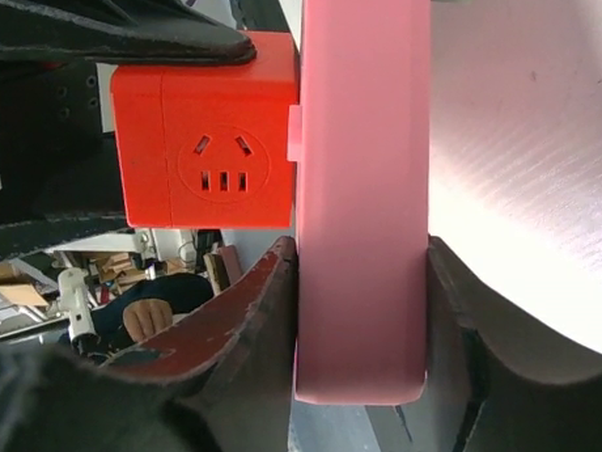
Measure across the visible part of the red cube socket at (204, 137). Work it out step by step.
Real span: about 5.6 cm
Edges: (204, 67), (204, 227)
Span in pixels = 227 - 67 = 160 px
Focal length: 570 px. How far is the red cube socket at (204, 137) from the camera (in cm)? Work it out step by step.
Depth = focal length * real span / span in pixels = 570 * 5.6 / 160 = 19.9 cm
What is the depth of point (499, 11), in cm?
18.8
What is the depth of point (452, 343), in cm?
9.2
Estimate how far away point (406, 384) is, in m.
0.124
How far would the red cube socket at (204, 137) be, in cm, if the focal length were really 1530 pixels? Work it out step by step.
Depth = focal length * real span / span in pixels = 1530 * 5.6 / 160 = 53.5 cm
